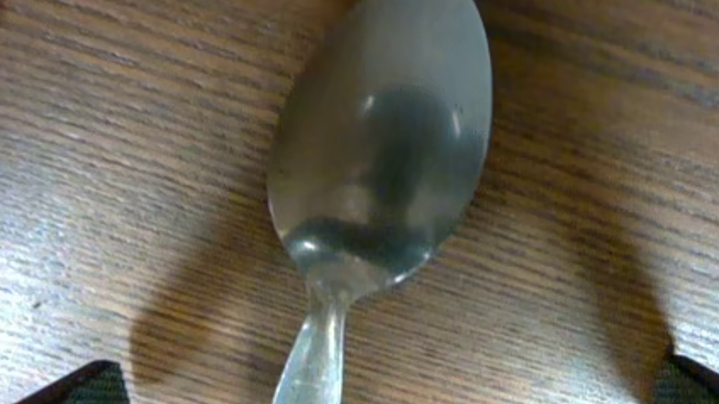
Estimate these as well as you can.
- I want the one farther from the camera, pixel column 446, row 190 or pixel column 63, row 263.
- Pixel column 63, row 263 is farther.
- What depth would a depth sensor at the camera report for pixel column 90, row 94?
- Estimated at 8.6 cm.
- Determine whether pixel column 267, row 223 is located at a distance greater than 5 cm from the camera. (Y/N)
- Y
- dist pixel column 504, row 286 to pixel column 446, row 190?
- Just about 2.4 cm.
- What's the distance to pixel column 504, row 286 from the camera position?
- It's roughly 9.1 cm from the lens.
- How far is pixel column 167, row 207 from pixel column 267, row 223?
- roughly 1.7 cm
